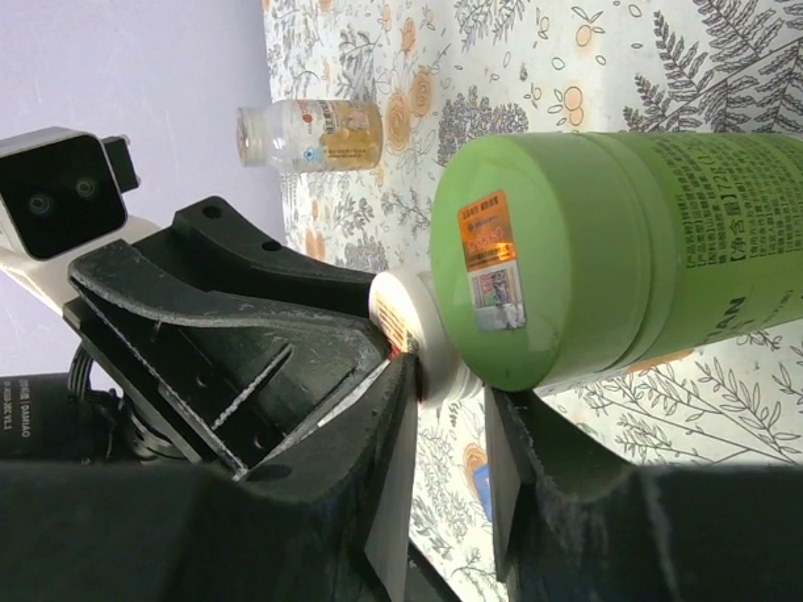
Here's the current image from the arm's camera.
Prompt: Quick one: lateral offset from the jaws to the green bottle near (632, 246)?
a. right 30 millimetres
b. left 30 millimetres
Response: a

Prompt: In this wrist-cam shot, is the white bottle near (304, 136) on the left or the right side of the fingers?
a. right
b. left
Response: b

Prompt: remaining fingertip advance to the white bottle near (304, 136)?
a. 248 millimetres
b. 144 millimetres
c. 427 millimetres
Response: a

